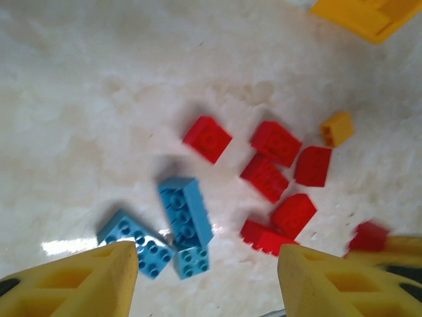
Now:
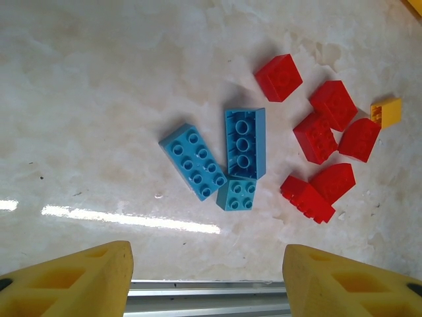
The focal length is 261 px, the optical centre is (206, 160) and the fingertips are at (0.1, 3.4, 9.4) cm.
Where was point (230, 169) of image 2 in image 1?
[177, 239]
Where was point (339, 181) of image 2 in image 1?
[299, 212]
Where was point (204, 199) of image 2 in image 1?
[154, 278]
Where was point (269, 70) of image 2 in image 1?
[193, 136]
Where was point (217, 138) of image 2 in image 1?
[157, 211]
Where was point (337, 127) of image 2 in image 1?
[284, 163]
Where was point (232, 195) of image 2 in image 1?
[184, 264]
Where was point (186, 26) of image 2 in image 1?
[93, 118]
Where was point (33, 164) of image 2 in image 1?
out of view
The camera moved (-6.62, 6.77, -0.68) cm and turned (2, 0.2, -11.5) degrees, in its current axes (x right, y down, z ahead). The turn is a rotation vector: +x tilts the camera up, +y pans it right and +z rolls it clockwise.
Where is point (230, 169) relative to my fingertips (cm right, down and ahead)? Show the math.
In image 1: (177, 239)
Lens distortion: small
With the camera's turn undone = (177, 239) rotated by (-2, -0.2, 11.5) degrees = (160, 241)
Shift in y = 241 - 169 = 72 px
Pixels from centre = 241 - 160 = 81 px
Depth = (focal length * move down - pixels from centre * move ahead) / shift = (261 * 6.77 - 81 * (-0.68)) / 72 = (1766.97 - (-55.08)) / 72 = 1822.05 / 72 = 25.3 cm
Right of the camera = (x - centre x) * depth / focal length = (230 - 206) * 25.3 / 261 = 2.3 cm
Down from the camera = (y - centre y) * depth / focal length = (169 - 160) * 25.3 / 261 = 0.9 cm
From the fingertips = (right, down, depth) - fingertips = (2.3, 0.9, 25.3) - (0.1, 3.4, 9.4) = (2.2, -2.5, 15.9) cm
Between the fingers? no
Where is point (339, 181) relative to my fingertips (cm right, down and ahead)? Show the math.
In image 1: (299, 212)
Lens distortion: small
With the camera's turn undone = (299, 212) rotated by (-2, -0.2, 11.5) degrees = (286, 239)
Shift in y = 239 - 181 = 58 px
Pixels from centre = 239 - 160 = 79 px
Depth = (focal length * move down - pixels from centre * move ahead) / shift = (261 * 6.77 - 79 * (-0.68)) / 58 = (1766.97 - (-53.72)) / 58 = 1820.69 / 58 = 31.4 cm
Right of the camera ≈ 16.2 cm
Down from the camera ≈ 2.5 cm
From the fingertips = (right, down, depth) - fingertips = (16.2, 2.5, 31.4) - (0.1, 3.4, 9.4) = (16.1, -0.9, 22.0) cm
Between the fingers? no
